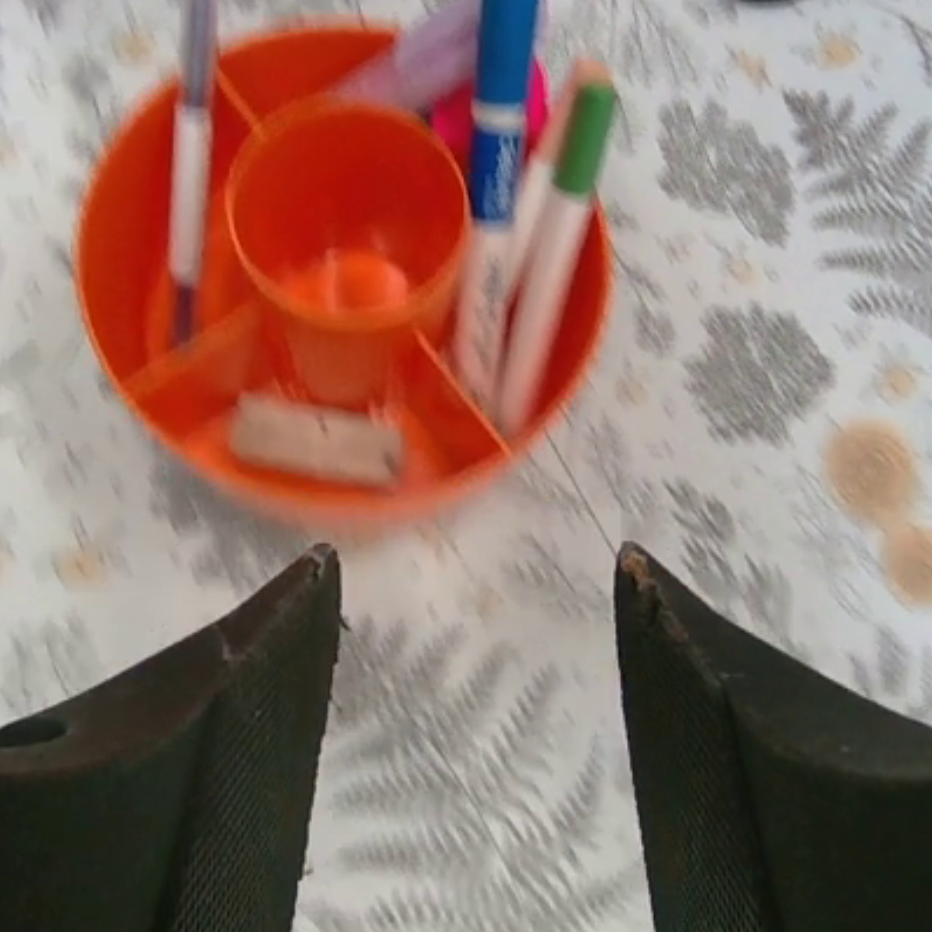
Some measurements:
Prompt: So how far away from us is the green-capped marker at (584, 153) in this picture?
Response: 10.1 in.

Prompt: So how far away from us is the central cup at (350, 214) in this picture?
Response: 11.4 in.

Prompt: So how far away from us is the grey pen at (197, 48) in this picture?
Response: 10.1 in.

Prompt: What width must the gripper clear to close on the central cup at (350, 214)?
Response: 2.4 in.

